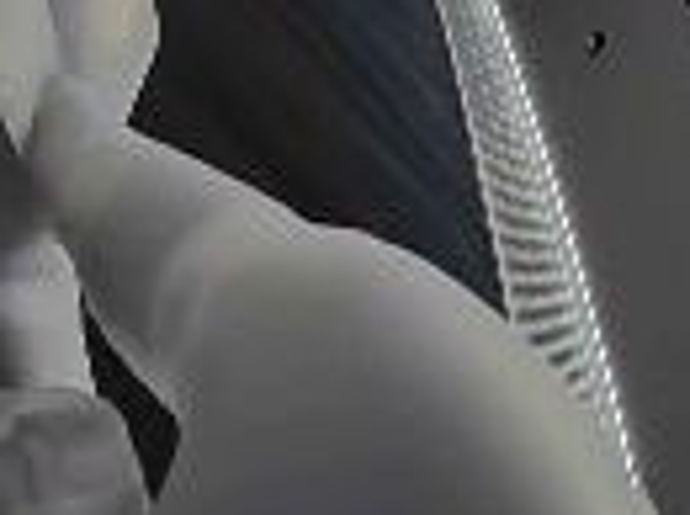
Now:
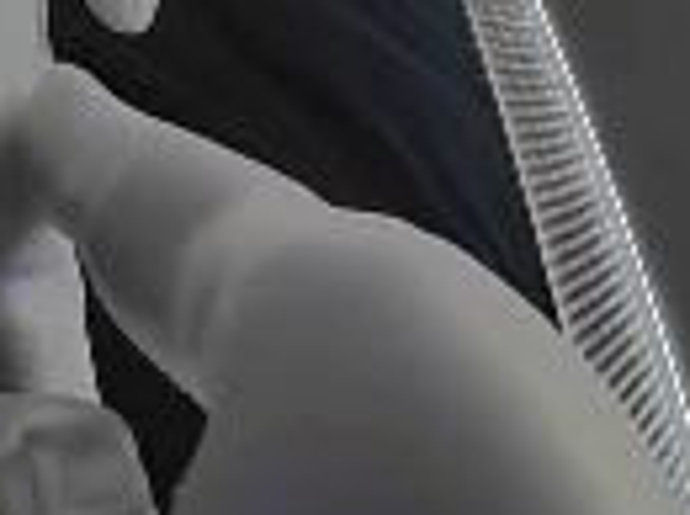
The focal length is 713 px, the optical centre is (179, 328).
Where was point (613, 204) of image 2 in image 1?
[602, 375]
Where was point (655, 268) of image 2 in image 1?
[636, 434]
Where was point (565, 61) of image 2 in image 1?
[566, 216]
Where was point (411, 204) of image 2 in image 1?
hidden
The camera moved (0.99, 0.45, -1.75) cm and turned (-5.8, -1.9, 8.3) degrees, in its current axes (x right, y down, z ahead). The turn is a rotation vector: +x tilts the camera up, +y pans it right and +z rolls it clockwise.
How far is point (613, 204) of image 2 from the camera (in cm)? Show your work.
Match in image 1: (602, 375)
Lens distortion: too large to triangulate
Estimated depth: about 145.7 cm
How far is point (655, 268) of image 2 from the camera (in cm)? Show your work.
Match in image 1: (636, 434)
Lens distortion: too large to triangulate
Estimated depth: about 135.5 cm
